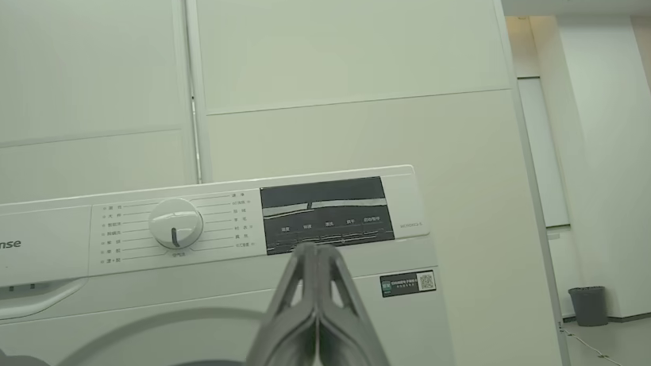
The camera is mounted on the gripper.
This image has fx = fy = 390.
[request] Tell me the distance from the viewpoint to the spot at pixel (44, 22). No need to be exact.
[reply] The spot at pixel (44, 22) sits about 119 centimeters away.
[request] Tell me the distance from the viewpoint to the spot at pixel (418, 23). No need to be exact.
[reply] The spot at pixel (418, 23) sits about 127 centimeters away.
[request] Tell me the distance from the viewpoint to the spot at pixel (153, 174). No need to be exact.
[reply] The spot at pixel (153, 174) sits about 112 centimeters away.
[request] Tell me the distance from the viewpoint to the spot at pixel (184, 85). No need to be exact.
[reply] The spot at pixel (184, 85) sits about 119 centimeters away.
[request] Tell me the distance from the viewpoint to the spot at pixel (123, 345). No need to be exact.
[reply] The spot at pixel (123, 345) sits about 41 centimeters away.
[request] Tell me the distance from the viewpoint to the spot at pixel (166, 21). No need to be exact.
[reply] The spot at pixel (166, 21) sits about 122 centimeters away.
